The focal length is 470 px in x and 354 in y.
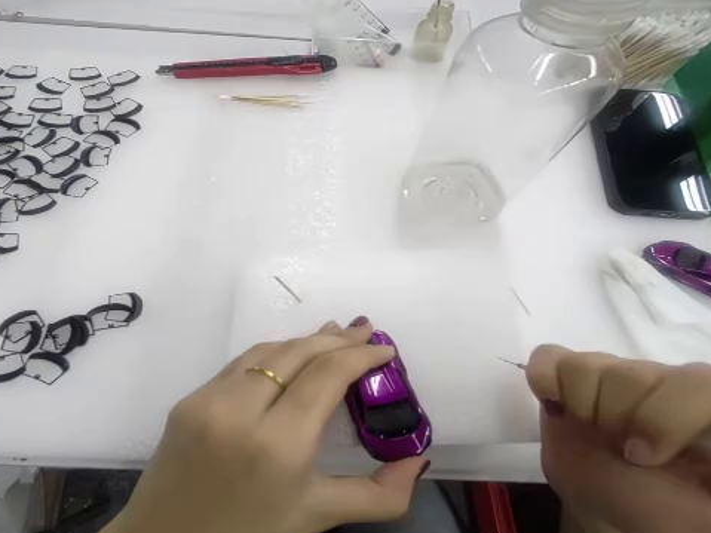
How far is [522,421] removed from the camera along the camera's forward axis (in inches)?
9.03

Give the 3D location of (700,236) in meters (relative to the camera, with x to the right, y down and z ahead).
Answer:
(0.238, -0.027, 0.345)

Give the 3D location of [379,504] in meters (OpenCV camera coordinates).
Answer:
(0.008, 0.118, 0.176)

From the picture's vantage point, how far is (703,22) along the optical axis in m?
0.350

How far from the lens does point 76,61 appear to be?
35.5cm

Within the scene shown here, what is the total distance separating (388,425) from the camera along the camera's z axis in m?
0.200

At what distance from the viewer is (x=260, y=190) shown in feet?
1.032

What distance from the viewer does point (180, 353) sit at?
0.253 metres

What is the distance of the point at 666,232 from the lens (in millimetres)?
340

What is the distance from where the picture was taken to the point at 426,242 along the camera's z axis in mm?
312

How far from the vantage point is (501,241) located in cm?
31.8
